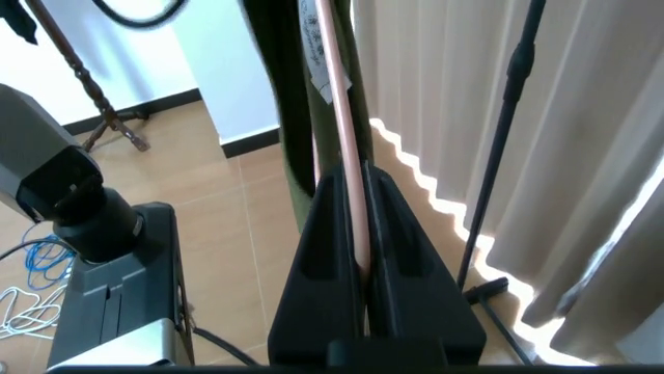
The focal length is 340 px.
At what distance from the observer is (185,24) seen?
1402 millimetres

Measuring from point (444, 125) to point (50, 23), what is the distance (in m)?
2.071

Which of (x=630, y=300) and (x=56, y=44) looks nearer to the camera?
(x=630, y=300)

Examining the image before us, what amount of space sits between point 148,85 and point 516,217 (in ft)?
7.715

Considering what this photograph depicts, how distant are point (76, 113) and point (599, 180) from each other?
275.6 cm

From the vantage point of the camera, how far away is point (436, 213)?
1324 mm

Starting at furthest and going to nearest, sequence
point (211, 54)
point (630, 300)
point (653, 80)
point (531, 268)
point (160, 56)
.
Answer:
point (160, 56) > point (211, 54) > point (531, 268) > point (630, 300) > point (653, 80)

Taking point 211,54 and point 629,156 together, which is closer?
point 629,156

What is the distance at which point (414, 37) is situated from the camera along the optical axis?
104.2cm

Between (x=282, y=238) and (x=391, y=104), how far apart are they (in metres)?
0.711

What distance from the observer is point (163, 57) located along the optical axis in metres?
2.186

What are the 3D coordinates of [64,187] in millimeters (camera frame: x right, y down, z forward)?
(-288, 0, 360)

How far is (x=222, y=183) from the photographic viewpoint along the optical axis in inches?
66.84

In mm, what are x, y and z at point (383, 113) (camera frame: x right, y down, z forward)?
(242, -333, 1514)

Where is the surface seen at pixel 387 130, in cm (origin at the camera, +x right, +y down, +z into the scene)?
(27.0, -26.6, 156.4)

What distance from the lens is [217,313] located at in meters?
1.183

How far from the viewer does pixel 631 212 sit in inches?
23.88

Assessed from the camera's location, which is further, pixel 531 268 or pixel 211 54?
pixel 211 54

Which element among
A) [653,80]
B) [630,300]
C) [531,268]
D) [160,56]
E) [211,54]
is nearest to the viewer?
[653,80]

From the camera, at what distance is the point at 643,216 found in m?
0.542

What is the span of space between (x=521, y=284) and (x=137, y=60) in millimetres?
2438

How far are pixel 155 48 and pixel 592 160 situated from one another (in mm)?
2367

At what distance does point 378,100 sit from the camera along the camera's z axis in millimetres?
1500
